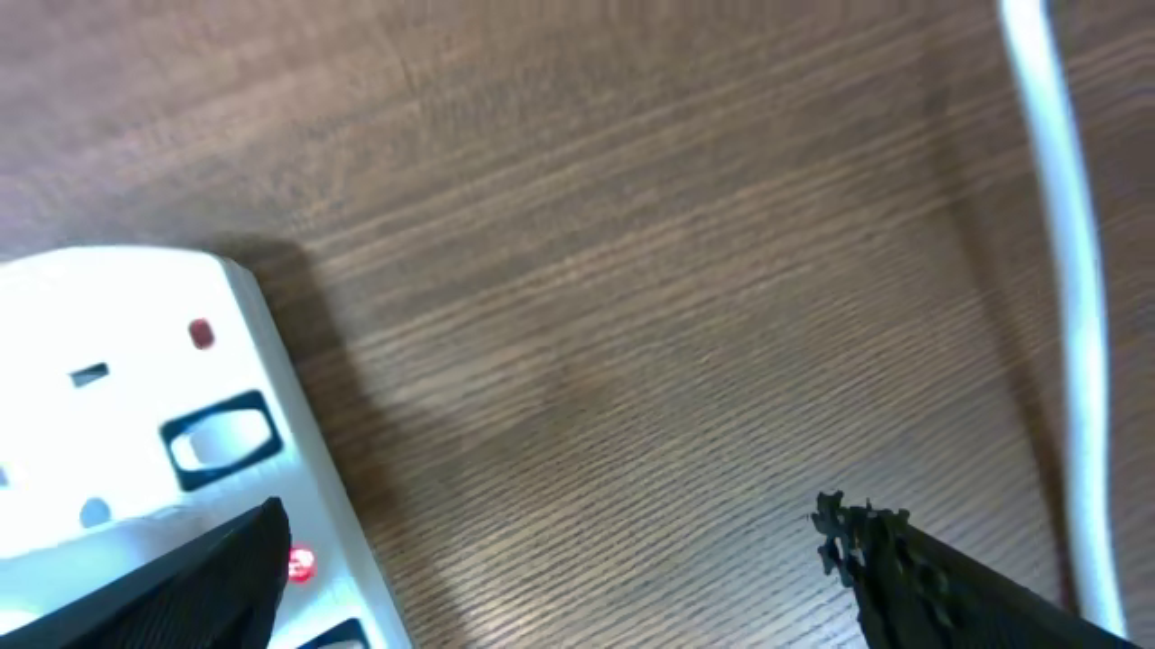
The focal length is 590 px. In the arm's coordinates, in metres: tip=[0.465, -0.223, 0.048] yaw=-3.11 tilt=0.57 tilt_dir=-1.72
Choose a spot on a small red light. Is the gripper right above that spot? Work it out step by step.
Small red light: at (203, 334)
Spot straight below the gripper: (548, 487)
Offset right in the image ≈ -0.078 m
Offset up in the image ≈ 0.036 m
Image right, in the arm's axes = (cos(yaw), sin(yaw)) = (cos(-3.11), sin(-3.11)) = (-1.000, -0.032)
Image up, in the arm's axes = (-sin(yaw), cos(yaw)) = (0.032, -1.000)
Move = offset right × image right + offset up × image up = -0.078 × (-1.000, -0.032) + 0.036 × (0.032, -1.000) = (0.079, -0.034) m
Goal = tip + move = (0.465, -0.223) + (0.079, -0.034) = (0.544, -0.257) m
Distance to move = √(0.079² + (-0.034)²) = 0.086 m
Lined up (within 0.02 m)? 0.086 ≥ 0.02, so no
